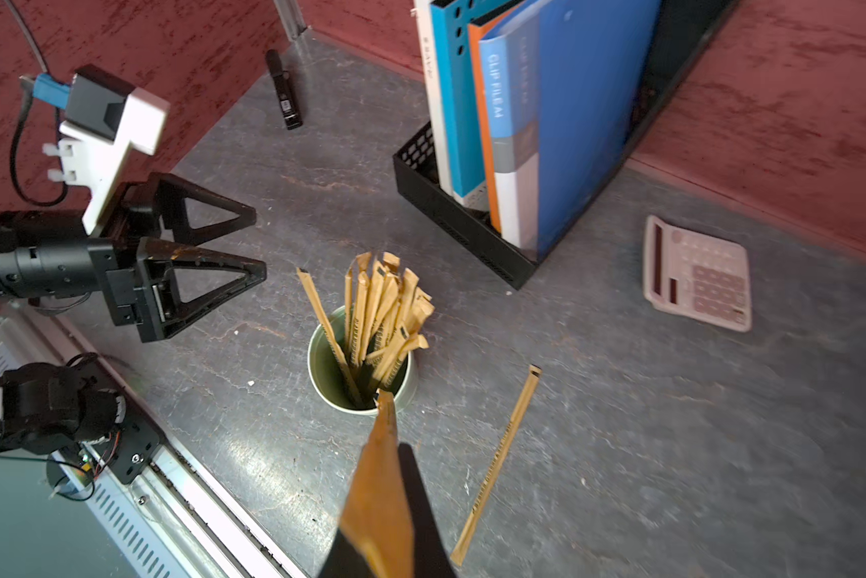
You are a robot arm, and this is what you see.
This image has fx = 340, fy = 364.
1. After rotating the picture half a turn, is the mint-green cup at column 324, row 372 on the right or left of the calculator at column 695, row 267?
right
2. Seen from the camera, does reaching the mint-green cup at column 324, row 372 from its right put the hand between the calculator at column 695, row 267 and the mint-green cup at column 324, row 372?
yes
